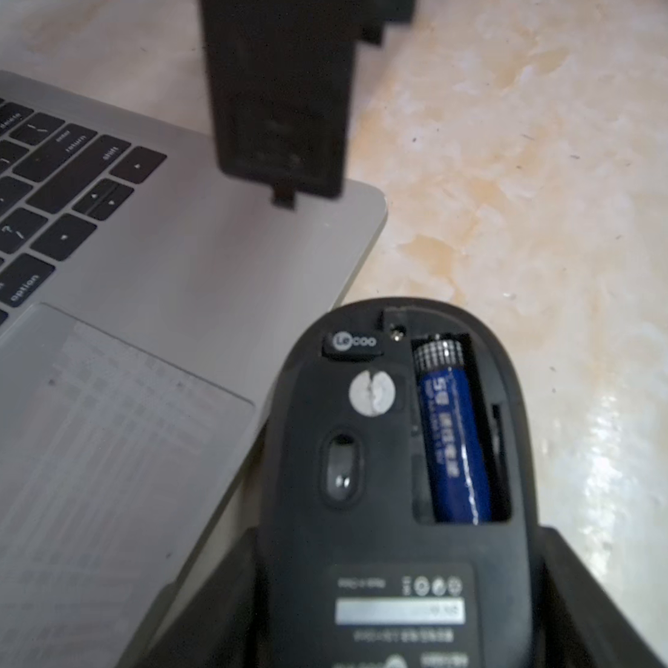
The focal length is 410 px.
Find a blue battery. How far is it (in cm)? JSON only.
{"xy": [460, 489], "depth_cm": 8.1}
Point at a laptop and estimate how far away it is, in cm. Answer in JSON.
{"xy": [65, 295], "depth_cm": 13.3}
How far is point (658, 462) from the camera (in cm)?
11.2
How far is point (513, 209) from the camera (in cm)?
15.8
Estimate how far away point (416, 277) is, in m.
0.143
